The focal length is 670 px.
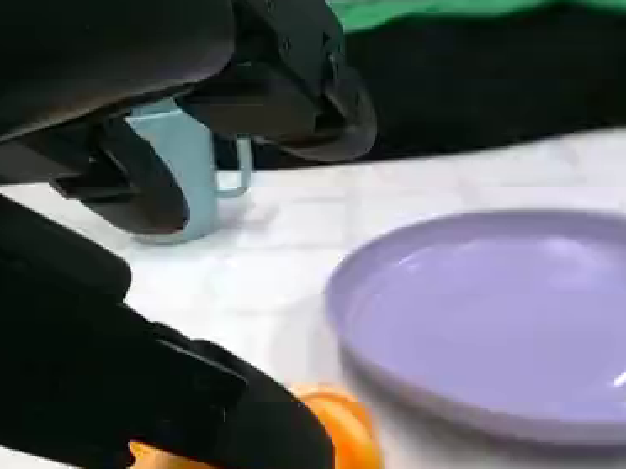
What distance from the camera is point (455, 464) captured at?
0.26m

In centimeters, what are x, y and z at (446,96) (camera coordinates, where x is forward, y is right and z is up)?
(83.8, 16.2, 17.0)

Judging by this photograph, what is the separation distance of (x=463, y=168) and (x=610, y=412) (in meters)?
0.32

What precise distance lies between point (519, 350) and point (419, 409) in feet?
0.21

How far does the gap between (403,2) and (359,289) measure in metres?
0.72

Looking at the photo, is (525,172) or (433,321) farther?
(525,172)

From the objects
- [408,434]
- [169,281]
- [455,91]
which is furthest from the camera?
[455,91]

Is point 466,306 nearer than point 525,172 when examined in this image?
Yes

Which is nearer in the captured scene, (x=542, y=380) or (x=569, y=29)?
(x=542, y=380)

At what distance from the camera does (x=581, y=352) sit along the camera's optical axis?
0.31 meters

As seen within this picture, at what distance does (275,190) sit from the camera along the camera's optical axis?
0.57m

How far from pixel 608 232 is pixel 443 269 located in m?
0.09

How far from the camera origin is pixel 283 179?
0.59 metres

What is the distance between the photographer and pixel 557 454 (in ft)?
0.84

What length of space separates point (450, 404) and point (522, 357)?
0.07 meters

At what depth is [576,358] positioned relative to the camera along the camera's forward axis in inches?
12.12

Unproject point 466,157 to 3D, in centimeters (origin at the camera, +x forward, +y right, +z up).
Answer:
(59.6, 13.3, 6.8)

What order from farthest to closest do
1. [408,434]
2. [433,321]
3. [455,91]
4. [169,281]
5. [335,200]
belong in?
[455,91]
[335,200]
[169,281]
[433,321]
[408,434]

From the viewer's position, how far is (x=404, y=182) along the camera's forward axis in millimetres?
552

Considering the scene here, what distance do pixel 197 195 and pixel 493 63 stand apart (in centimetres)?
54.0

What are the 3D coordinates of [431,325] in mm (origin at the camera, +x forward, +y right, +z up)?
(346, 60, -47)

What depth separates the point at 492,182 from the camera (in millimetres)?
532

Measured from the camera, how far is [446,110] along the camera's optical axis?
82.8cm
